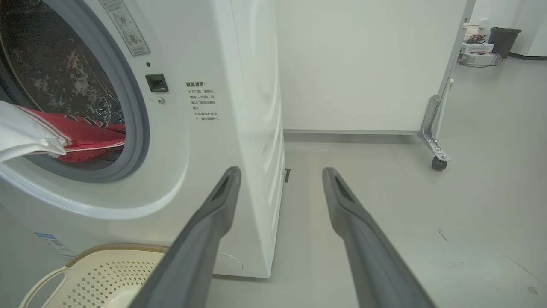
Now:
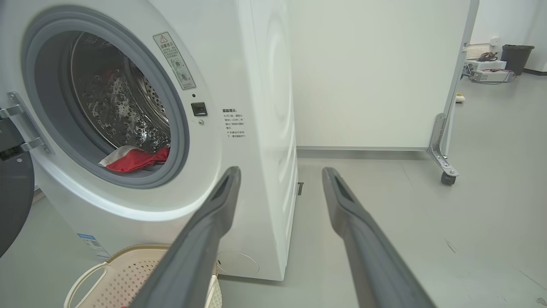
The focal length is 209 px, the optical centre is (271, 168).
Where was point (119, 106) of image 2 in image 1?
[76, 83]
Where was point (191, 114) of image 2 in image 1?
[147, 90]
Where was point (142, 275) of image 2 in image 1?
[112, 276]
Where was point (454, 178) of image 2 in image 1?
[445, 163]
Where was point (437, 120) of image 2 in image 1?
[430, 102]
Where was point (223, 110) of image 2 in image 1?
[187, 84]
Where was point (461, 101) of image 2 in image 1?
[451, 83]
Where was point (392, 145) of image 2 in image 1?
[383, 128]
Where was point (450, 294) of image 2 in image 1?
[443, 286]
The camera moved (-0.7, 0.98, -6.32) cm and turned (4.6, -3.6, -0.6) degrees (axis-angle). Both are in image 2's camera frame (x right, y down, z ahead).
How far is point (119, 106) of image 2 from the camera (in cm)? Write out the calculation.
Match in image 1: (76, 83)
Lens distortion: too large to triangulate
Depth by eye ≈ 68.6 cm
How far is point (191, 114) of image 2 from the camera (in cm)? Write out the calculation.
Match in image 1: (147, 90)
Lens distortion: small
Corrected for the turn = (147, 90) rotated by (-4.6, 3.6, 0.6) degrees = (168, 110)
Parallax in x = 168 - 191 = -23 px
Pixels from centre = 168 - 271 = -103 px
Depth = (focal length × move right - pixels from centre × move ahead) / parallax = (209 × (-0.7) - (-103) × (-6.32)) / (-23) = (-146.3 - 650.96) / (-23) = -797.26 / (-23) = 34.7 cm
